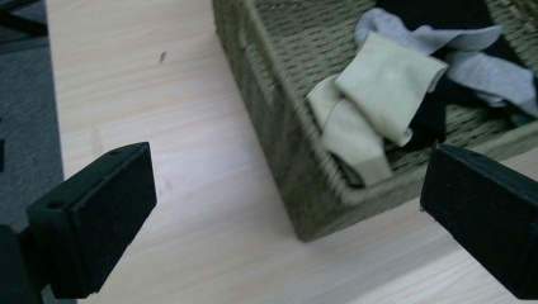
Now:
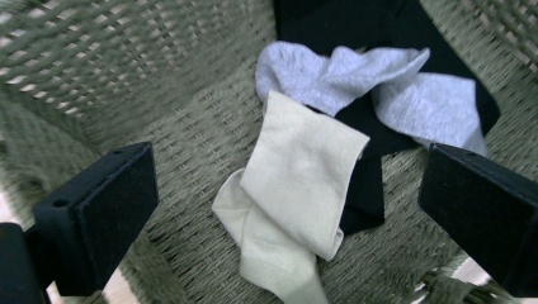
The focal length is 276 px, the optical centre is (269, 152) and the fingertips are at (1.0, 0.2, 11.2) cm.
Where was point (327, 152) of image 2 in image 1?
[411, 68]
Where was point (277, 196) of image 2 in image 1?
[365, 92]
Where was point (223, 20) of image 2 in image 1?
out of view
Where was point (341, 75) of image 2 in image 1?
[427, 33]
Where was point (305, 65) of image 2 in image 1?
[398, 25]
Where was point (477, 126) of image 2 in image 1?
[533, 96]
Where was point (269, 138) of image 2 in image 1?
[365, 57]
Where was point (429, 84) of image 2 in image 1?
[495, 59]
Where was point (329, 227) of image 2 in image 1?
[405, 115]
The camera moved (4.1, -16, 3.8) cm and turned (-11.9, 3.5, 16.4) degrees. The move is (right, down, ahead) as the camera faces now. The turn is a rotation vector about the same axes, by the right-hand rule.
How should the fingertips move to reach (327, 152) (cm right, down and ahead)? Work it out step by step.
Same point in image 1: (411, 68)
Lens distortion: small
With the camera's turn undone = (411, 68) rotated by (11.9, -3.5, -16.4) degrees = (364, -35)
Shift in y = -35 - 152 = -187 px
Pixels from centre = -35 - 152 = -187 px
Depth = (focal length × move down - pixels from centre × move ahead) / shift = (276 × (-16) - (-187) × 3.8) / (-187) = (-4416 - (-710.6)) / (-187) = -3705.4 / (-187) = 19.8 cm
Right of the camera = (x - centre x) × depth / focal length = (327 - 269) × 19.8 / 276 = 4.2 cm
Down from the camera = (y - centre y) × depth / focal length = (152 - 152) × 19.8 / 276 = 0.0 cm
From the fingertips = (right, down, depth) - fingertips = (4.2, 0.0, 19.8) - (1.0, 0.2, 11.2) = (3.2, -0.2, 8.6) cm
Between the fingers? no
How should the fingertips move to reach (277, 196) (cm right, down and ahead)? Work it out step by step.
Same point in image 1: (365, 92)
Lens distortion: small
With the camera's turn undone = (365, 92) rotated by (11.9, -3.5, -16.4) degrees = (323, 6)
Shift in y = 6 - 196 = -190 px
Pixels from centre = 6 - 152 = -146 px
Depth = (focal length × move down - pixels from centre × move ahead) / shift = (276 × (-16) - (-146) × 3.8) / (-190) = (-4416 - (-554.8)) / (-190) = -3861.2 / (-190) = 20.3 cm
Right of the camera = (x - centre x) × depth / focal length = (277 - 269) × 20.3 / 276 = 0.6 cm
Down from the camera = (y - centre y) × depth / focal length = (196 - 152) × 20.3 / 276 = 3.2 cm
From the fingertips = (right, down, depth) - fingertips = (0.6, 3.2, 20.3) - (1.0, 0.2, 11.2) = (-0.4, 3.0, 9.1) cm
Between the fingers? no
